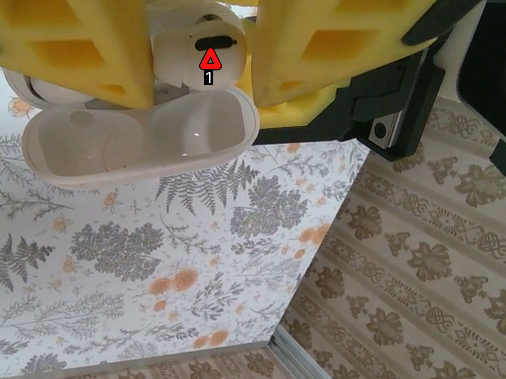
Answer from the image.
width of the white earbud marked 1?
About 0.6 inches

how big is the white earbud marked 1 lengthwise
About 0.8 inches

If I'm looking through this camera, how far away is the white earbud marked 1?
About 3.4 inches

